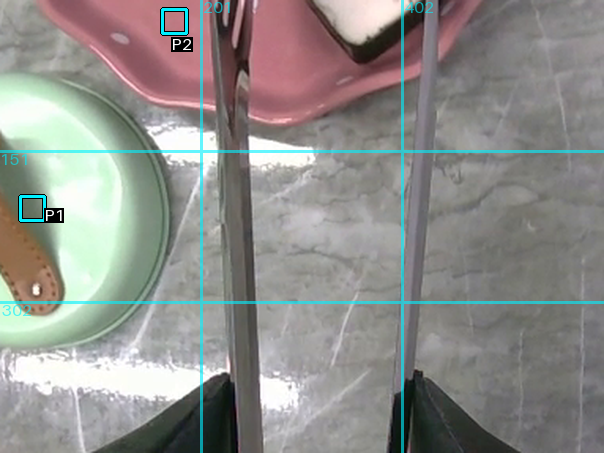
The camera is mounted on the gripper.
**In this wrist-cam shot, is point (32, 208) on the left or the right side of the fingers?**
left

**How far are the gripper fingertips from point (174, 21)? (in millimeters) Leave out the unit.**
164

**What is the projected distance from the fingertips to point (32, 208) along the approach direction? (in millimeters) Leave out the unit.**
94

